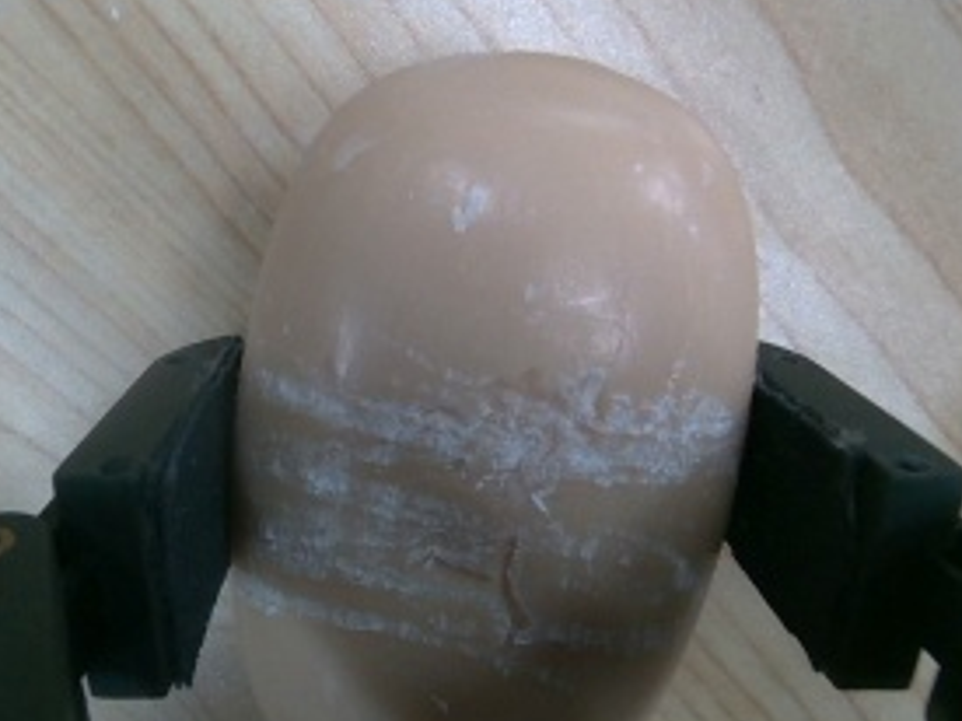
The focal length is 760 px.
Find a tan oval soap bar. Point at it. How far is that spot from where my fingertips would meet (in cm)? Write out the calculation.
Where the fingertips would meet: at (492, 411), depth ≈ 11.2 cm
Tan oval soap bar: at (501, 323), depth ≈ 6.9 cm
Ahead = object depth − fingertip depth = 6.9 − 11.2 = -4.3 cm
Right of the fingertips ≈ -0.3 cm
Down from the fingertips ≈ -1.0 cm
Straight-line distance = √(ahead² + right² + down²) = √((-4.3)² + (-0.3)² + (-1.0)²) = 4.4 cm
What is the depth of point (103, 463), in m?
0.066
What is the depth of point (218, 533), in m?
0.082
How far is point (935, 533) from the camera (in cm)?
6.9
